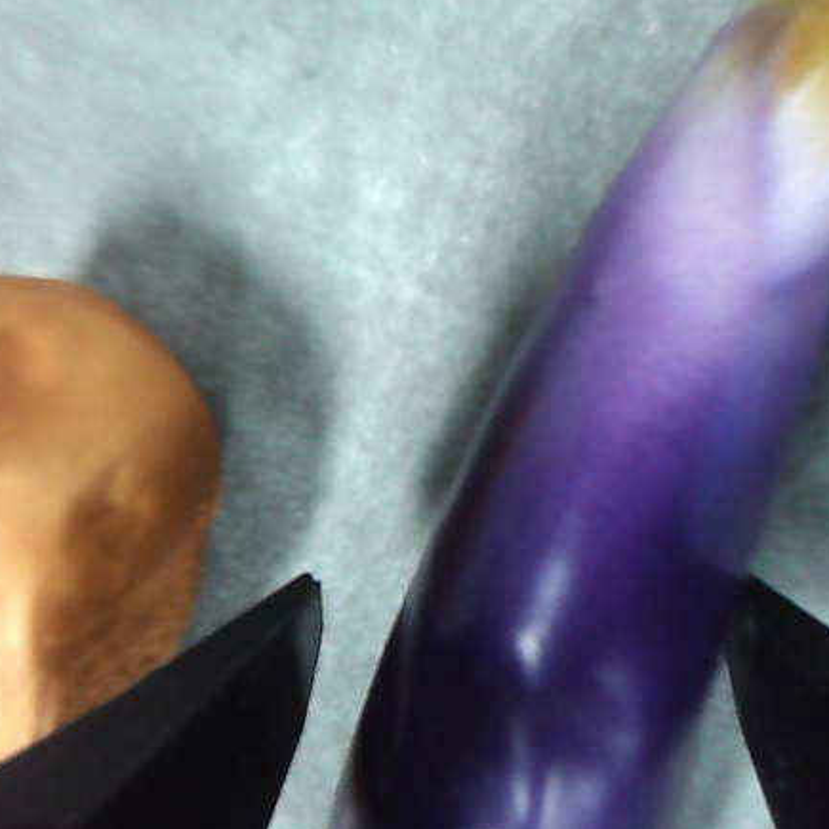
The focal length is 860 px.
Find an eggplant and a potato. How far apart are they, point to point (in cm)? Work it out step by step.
Eggplant: at (639, 492), depth ≈ 9.0 cm
Potato: at (39, 513), depth ≈ 10.5 cm
Difference across the image ≈ 7.1 cm
Depth difference = 10.5 - 9.0 = 1.5 cm
Straight-line distance = √(difference across the image² + depth difference²) = √(7.1² + 1.5²) = 7.3 cm
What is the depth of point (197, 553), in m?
0.133
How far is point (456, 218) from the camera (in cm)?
12.6
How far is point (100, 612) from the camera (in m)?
0.112
